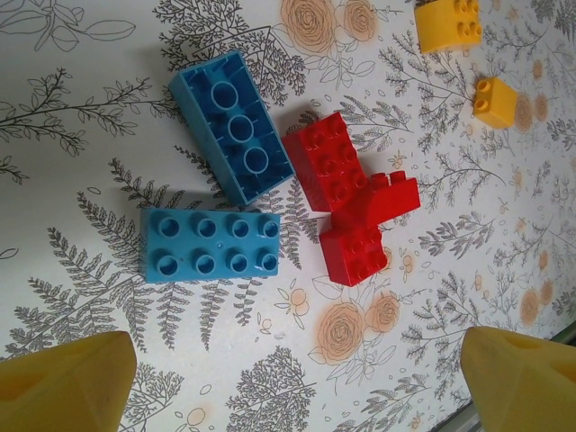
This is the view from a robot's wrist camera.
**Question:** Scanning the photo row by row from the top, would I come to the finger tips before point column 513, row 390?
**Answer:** yes

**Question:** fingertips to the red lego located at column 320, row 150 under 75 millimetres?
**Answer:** no

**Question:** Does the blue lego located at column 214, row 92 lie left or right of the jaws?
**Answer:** left

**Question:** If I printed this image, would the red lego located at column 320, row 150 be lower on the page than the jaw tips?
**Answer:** no

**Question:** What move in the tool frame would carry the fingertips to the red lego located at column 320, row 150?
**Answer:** right by 14 millimetres; up by 21 millimetres; forward by 118 millimetres

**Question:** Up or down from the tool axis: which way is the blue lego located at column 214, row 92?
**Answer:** up

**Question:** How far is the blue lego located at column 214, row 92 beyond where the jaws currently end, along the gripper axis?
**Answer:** approximately 101 millimetres

